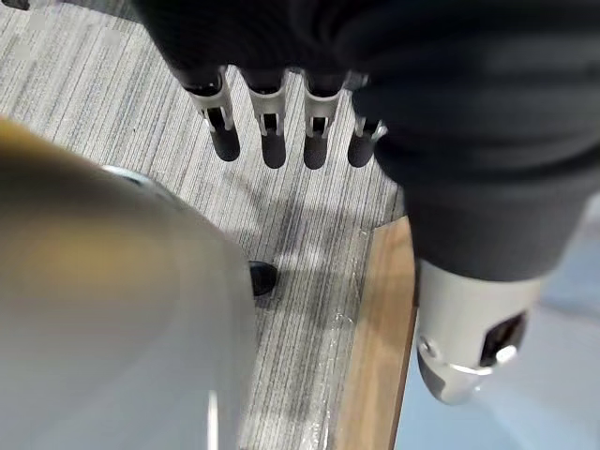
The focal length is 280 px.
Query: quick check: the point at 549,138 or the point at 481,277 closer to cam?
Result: the point at 549,138
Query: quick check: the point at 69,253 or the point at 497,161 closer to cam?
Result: the point at 497,161
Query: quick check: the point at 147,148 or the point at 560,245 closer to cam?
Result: the point at 560,245
